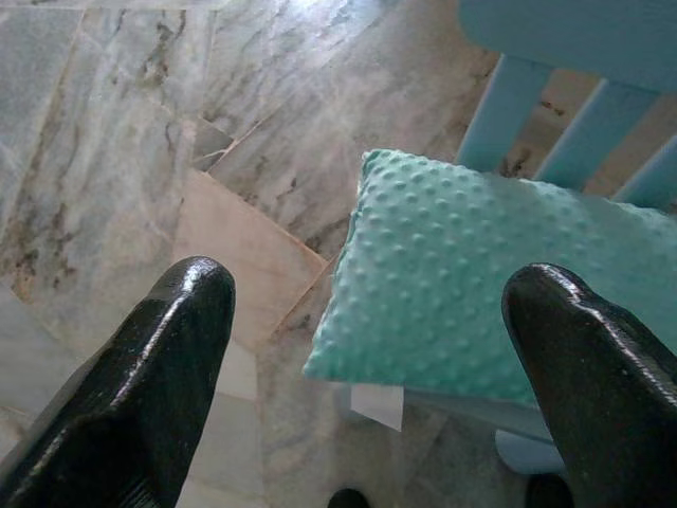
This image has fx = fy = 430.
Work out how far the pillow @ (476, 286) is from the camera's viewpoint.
about 372 mm

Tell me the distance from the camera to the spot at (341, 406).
about 691 mm

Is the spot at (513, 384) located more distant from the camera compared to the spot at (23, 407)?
no

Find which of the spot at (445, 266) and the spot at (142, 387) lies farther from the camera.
the spot at (445, 266)

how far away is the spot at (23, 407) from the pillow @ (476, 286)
about 720 mm

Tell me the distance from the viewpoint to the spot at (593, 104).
about 391 mm

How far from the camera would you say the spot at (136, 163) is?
about 852 mm

